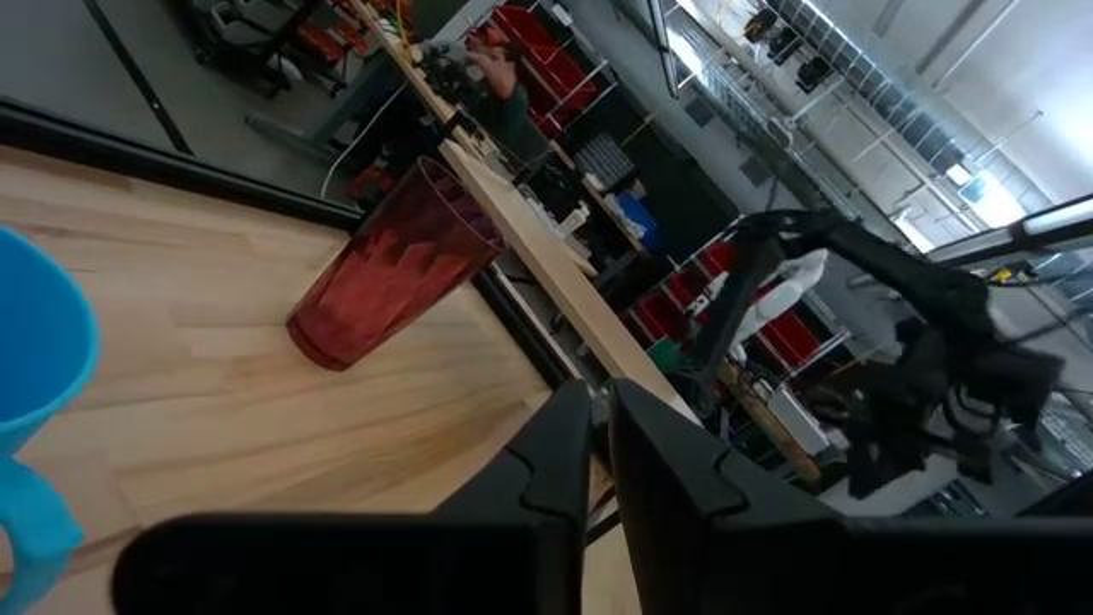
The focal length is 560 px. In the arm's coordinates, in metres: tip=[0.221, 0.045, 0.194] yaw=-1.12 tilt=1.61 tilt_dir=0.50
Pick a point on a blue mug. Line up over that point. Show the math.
Blue mug: pixel (46, 322)
Spot straight below the gripper: below the image
Offset right in the image ≈ -0.107 m
Offset up in the image ≈ 0.067 m
Image right, in the arm's axes = (cos(yaw), sin(yaw)) = (cos(-1.12), sin(-1.12)) = (0.436, -0.900)
Image up, in the arm's axes = (-sin(yaw), cos(yaw)) = (0.900, 0.436)
Move = offset right · image right + offset up · image up = -0.107 · (0.436, -0.900) + 0.067 · (0.900, 0.436) = (0.014, 0.126) m
New position = tip + move = (0.221, 0.045) + (0.014, 0.126) = (0.235, 0.171) m
Distance to move = √(0.014² + 0.126²) = 0.127 m
Lined up to begin with (within 0.02 m)? 0.127 ≥ 0.02, so no
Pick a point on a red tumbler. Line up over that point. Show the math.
Red tumbler: pixel (427, 241)
Spot straight below the gripper: below the image
Offset right in the image ≈ -0.053 m
Offset up in the image ≈ 0.273 m
Image right, in the arm's axes = (cos(yaw), sin(yaw)) = (cos(-1.12), sin(-1.12)) = (0.436, -0.900)
Image up, in the arm's axes = (-sin(yaw), cos(yaw)) = (0.900, 0.436)
Move = offset right · image right + offset up · image up = -0.053 · (0.436, -0.900) + 0.273 · (0.900, 0.436) = (0.223, 0.167) m
New position = tip + move = (0.221, 0.045) + (0.223, 0.167) = (0.444, 0.212) m
Distance to move = √(0.223² + 0.167²) = 0.279 m
Lined up to begin with (within 0.02 m)? 0.279 ≥ 0.02, so no
